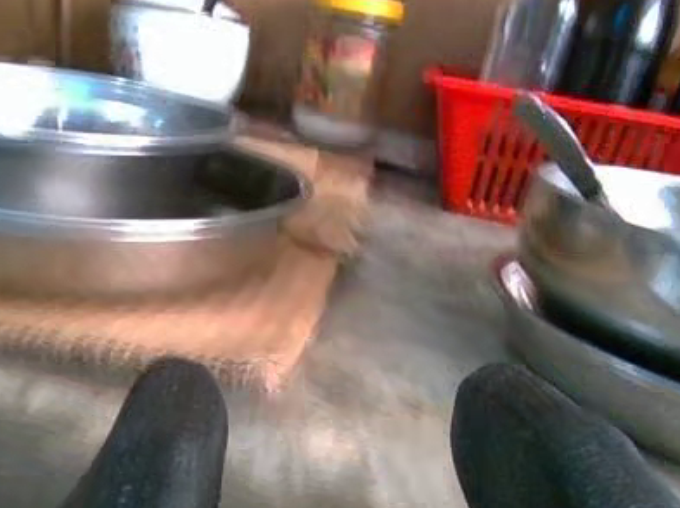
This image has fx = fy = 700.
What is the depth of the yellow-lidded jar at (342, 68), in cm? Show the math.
True size ≈ 6.5 cm
Endpoints: (303, 60), (381, 76)
Size in the image = √((381 - 303)² + (76 - 60)²) = 80 px
Depth = focal length · true size / size in the image = 700 · 6.5 / 80 = 56.9 cm
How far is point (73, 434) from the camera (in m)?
0.173
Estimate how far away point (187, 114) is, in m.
0.319
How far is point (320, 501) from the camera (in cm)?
16.5
